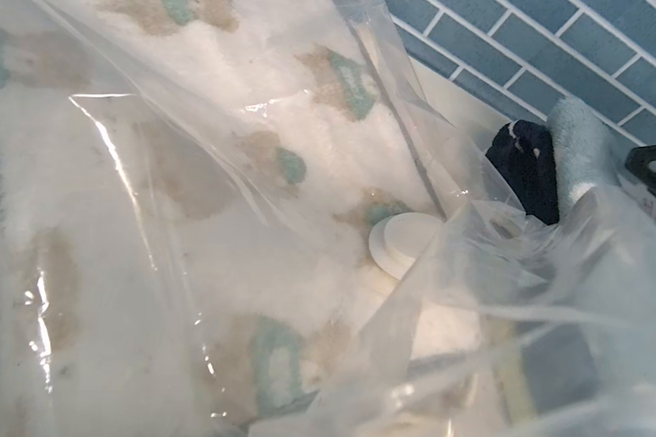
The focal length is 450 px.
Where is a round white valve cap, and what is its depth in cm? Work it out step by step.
Pixel: (403, 235)
Endpoints: (381, 221), (421, 252)
Size in the image = √((421 − 381)² + (252 − 221)²) = 51 px
True size ≈ 3.0 cm
Distance from the camera = focal length × true size ÷ size in the image = 450 × 3.0 ÷ 51 = 26.5 cm
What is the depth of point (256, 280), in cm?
20.9
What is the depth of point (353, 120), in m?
0.299
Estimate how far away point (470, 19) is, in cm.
50.7
